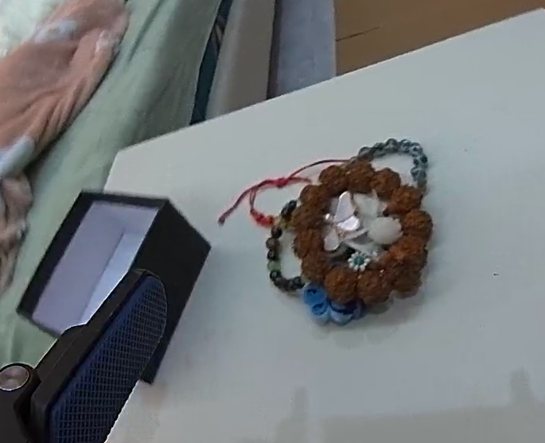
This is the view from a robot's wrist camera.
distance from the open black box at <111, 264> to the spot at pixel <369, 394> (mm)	245
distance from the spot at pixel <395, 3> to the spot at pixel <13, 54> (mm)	986
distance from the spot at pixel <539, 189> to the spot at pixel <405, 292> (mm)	101
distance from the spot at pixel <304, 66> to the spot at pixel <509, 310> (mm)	1095
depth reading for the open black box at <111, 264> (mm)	401
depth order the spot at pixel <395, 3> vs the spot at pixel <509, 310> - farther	spot at pixel <395, 3>
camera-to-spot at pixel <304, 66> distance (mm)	1231
